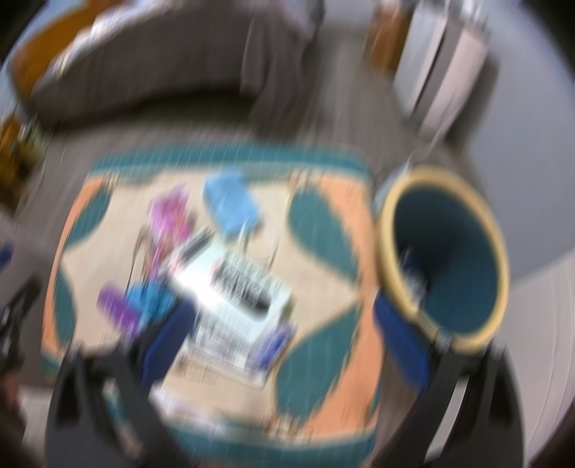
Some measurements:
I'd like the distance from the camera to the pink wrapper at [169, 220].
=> 24.2 cm.
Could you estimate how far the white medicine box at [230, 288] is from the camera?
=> 20.3 cm.
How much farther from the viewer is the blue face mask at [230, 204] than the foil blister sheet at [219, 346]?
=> 5.9 cm.
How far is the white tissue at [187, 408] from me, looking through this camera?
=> 15.6 cm.
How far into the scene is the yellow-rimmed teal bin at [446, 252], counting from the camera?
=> 34.7 cm.
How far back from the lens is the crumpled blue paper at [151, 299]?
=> 18.9 cm.
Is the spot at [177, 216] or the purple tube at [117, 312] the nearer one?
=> The purple tube at [117, 312].
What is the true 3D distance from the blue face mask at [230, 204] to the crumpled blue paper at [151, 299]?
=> 14.0 cm.
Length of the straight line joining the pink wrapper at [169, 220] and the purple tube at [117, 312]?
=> 12.7 cm.
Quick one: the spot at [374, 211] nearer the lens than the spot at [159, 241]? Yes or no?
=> No.
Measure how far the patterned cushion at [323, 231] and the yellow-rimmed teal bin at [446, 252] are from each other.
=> 28.6 cm.
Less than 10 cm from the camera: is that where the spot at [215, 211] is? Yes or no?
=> No.
